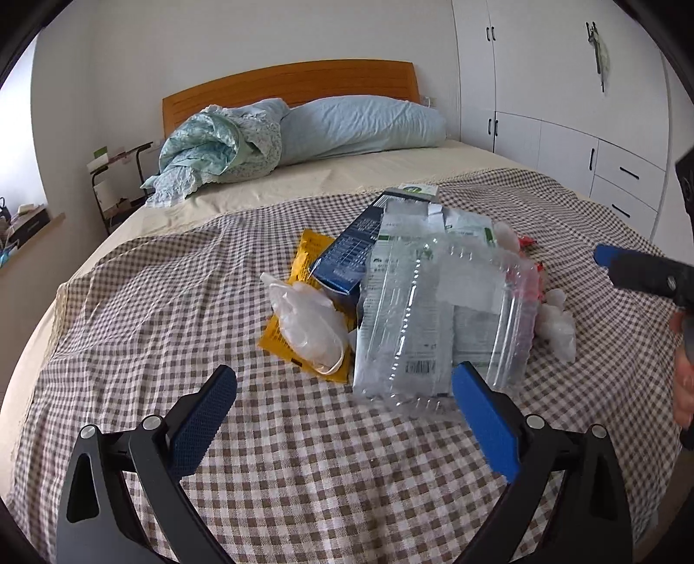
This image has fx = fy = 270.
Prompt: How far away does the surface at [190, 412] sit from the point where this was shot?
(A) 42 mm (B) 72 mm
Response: B

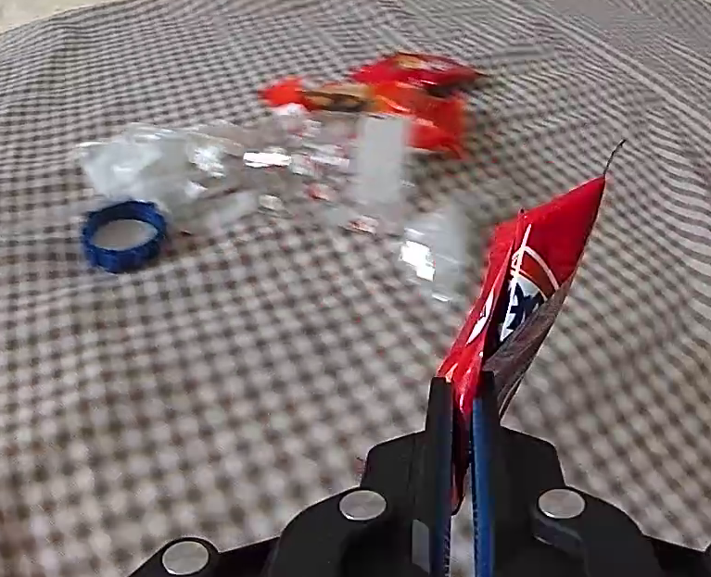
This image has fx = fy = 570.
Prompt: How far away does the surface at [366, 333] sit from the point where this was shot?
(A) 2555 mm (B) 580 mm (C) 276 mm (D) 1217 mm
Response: C

